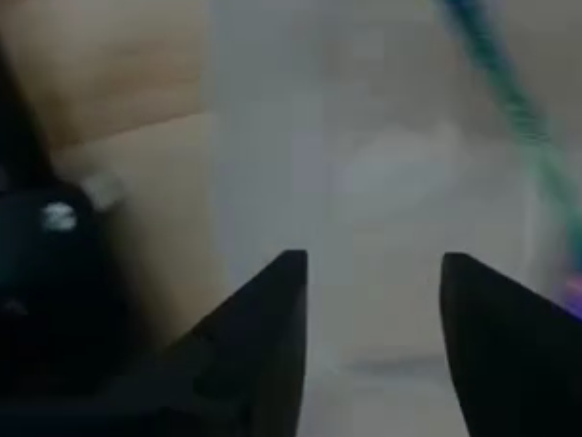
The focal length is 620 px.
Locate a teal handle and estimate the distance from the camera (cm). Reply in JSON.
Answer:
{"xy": [531, 128], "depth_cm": 16.1}

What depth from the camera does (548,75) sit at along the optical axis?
0.154m

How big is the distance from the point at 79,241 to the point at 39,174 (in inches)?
1.00

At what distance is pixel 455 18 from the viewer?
0.505 feet

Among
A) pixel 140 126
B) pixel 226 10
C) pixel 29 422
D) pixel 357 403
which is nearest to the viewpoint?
pixel 29 422

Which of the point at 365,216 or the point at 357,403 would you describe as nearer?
the point at 365,216

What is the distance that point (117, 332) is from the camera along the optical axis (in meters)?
0.204

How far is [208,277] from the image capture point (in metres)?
0.206

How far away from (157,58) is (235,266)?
0.227 ft

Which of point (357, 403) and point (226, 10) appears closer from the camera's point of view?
point (226, 10)

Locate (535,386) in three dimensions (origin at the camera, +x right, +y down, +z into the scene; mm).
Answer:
(28, 19, 69)

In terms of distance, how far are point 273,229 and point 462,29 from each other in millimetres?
82

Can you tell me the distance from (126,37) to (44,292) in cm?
8.1

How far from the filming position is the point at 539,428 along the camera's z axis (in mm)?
69

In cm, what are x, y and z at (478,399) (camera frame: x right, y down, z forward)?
(2.6, 2.5, 8.7)

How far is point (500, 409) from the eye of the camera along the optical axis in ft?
0.261

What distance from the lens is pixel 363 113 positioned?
171mm

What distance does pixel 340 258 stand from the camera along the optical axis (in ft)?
0.632
